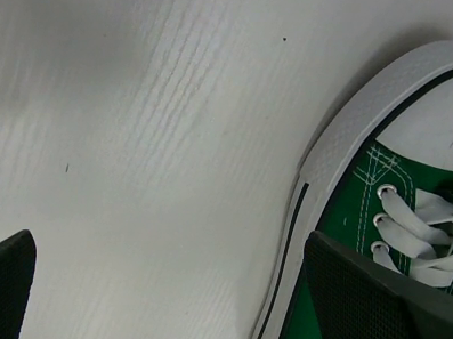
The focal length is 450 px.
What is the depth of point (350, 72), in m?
0.229
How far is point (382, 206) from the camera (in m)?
0.229
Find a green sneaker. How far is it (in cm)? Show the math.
Pixel: (387, 179)
Opposite edges: (298, 179), (451, 281)
Size in the image = √((451 - 298)² + (281 - 179)²) = 184 px
Actual size ≈ 9.6 cm
Distance from the camera = focal length × actual size / size in the image = 450 × 9.6 / 184 = 23.5 cm
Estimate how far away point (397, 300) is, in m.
0.088
